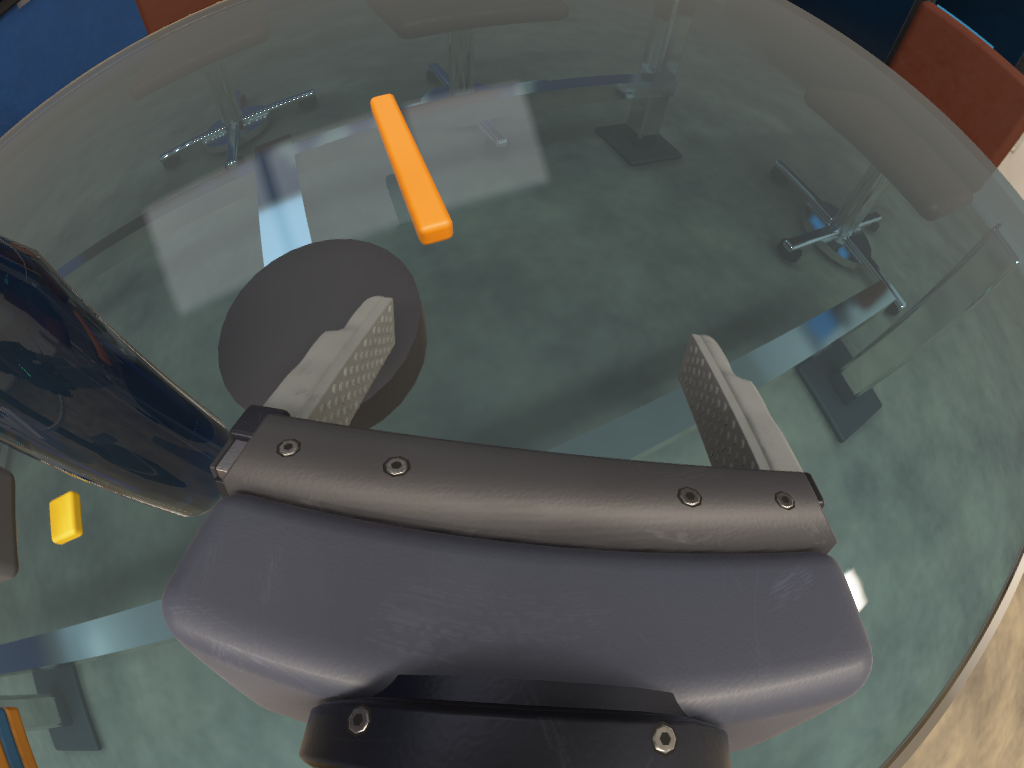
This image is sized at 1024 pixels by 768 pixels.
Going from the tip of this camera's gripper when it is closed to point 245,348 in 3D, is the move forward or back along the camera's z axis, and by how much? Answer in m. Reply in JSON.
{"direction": "forward", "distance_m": 0.027}

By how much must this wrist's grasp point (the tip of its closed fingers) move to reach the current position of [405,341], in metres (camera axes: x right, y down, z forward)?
(-0.059, -0.002, 0.035)

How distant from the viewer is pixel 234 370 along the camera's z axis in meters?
0.186

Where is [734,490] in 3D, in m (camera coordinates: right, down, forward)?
(0.041, 0.020, 0.073)

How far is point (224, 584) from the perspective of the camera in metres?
0.048

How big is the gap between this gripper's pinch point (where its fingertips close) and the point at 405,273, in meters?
0.092

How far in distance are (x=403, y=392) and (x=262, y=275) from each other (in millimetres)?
105

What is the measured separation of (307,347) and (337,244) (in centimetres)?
6.8

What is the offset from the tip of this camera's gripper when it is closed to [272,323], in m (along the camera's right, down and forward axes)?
(-0.127, -0.012, 0.031)

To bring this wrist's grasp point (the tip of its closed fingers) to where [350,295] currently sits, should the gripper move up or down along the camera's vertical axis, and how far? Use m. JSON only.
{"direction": "up", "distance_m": 0.025}

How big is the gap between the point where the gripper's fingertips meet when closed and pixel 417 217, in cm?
9.9

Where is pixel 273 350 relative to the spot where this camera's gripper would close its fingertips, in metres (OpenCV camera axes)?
(-0.123, 0.002, 0.025)

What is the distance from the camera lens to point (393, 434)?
0.078 meters

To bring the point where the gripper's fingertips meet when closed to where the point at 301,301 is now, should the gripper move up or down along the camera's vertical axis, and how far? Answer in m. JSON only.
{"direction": "up", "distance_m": 0.023}

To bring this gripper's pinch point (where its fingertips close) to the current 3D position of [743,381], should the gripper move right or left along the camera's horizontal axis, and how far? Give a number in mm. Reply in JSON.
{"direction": "right", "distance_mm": 63}

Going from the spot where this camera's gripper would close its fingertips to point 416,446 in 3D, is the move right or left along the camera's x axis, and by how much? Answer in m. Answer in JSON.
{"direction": "left", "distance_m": 0.028}

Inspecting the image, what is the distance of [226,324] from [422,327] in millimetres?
107

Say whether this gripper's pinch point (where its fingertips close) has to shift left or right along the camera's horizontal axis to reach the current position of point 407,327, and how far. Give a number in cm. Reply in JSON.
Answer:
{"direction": "left", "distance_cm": 5.9}

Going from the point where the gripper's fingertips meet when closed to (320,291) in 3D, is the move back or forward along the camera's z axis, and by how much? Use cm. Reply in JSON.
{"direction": "forward", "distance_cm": 4.0}

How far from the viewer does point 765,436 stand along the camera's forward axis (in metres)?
0.107
